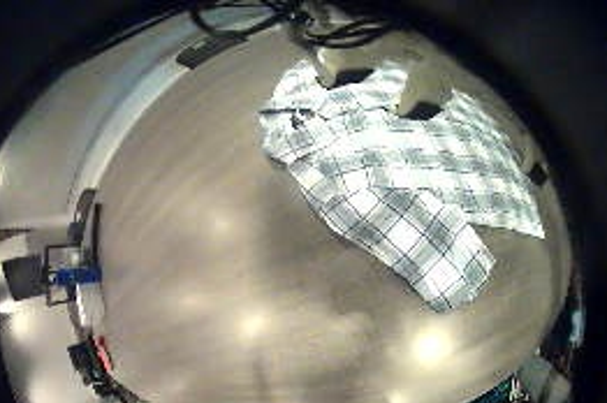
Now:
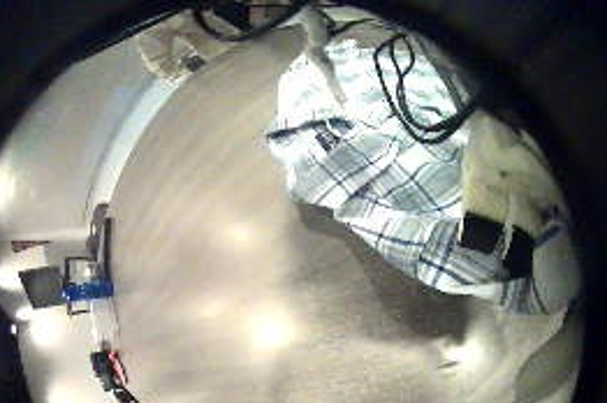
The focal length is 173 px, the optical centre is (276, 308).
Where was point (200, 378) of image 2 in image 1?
[192, 352]
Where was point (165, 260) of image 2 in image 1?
[162, 245]
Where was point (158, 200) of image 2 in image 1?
[156, 189]
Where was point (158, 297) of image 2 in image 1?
[152, 280]
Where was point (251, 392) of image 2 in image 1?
[240, 359]
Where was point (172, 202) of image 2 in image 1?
[171, 192]
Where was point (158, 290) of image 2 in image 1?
[153, 273]
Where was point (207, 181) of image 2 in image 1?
[207, 177]
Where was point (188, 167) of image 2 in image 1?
[188, 162]
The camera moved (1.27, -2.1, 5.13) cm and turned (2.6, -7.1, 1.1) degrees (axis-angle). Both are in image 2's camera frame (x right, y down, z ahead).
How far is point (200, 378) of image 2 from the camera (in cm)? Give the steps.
Same point in image 1: (192, 352)
Lens distortion: too large to triangulate
Depth by eye ≈ 29.4 cm
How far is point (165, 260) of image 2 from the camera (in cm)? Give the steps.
Same point in image 1: (162, 245)
Lens distortion: too large to triangulate
Depth by eye ≈ 30.0 cm
